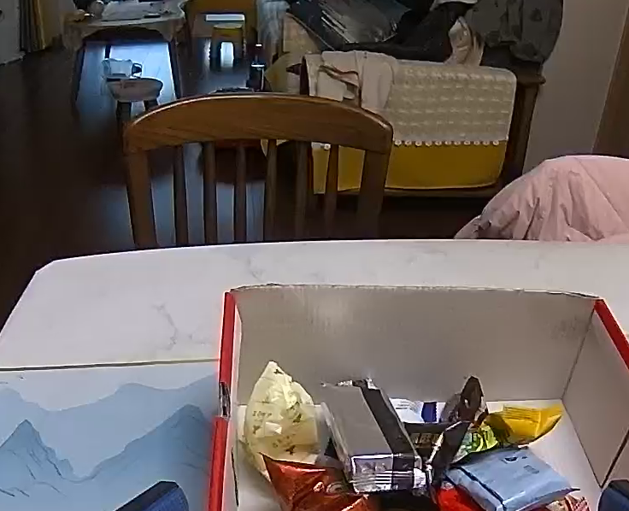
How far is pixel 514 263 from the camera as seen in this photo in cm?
70.0

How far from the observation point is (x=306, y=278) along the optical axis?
0.651 metres

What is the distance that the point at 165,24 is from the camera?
3.302 metres

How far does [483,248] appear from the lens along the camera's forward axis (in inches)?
28.40

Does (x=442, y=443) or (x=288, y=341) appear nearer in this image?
(x=442, y=443)

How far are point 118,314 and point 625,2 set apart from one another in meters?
2.201

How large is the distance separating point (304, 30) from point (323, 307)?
7.757 feet

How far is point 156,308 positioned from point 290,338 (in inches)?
7.44

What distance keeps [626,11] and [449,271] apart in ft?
6.390

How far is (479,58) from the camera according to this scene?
2.116 meters

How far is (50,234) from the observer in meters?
2.191

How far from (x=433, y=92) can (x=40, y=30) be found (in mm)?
3551

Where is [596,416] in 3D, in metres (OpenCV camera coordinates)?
(0.215, 0.121, 0.446)

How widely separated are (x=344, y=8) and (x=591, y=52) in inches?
40.64

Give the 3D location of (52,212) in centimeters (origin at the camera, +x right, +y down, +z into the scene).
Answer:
(-101.1, -18.6, 232.6)

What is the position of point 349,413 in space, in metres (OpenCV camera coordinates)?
(0.022, 0.105, 0.418)

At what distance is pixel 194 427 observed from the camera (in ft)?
1.547

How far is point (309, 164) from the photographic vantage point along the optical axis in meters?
2.252

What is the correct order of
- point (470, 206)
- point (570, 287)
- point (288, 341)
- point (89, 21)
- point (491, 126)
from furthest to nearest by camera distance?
point (89, 21) → point (470, 206) → point (491, 126) → point (570, 287) → point (288, 341)

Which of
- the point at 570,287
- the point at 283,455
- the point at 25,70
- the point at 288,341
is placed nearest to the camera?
the point at 283,455

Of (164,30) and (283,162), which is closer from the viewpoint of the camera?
(283,162)

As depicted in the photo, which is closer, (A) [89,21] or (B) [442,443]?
(B) [442,443]

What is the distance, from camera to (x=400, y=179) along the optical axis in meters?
2.196
